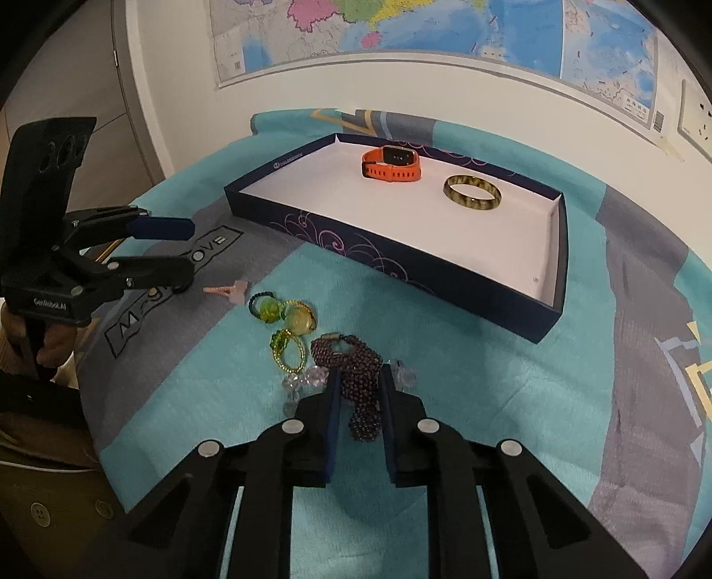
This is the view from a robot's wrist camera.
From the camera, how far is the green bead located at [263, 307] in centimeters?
Its depth is about 16.3 cm.
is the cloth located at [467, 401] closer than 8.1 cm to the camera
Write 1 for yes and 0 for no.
0
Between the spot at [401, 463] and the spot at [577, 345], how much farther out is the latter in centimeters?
Looks like 6.9 cm.
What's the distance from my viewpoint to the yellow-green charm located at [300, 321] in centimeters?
About 15.3 cm from the camera.
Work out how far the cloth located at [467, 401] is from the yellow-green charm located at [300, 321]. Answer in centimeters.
About 10.1 cm, straight-line.
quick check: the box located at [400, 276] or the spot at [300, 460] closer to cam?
The spot at [300, 460] is nearer the lens.
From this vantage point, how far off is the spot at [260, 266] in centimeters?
It's roughly 19.9 cm from the lens.
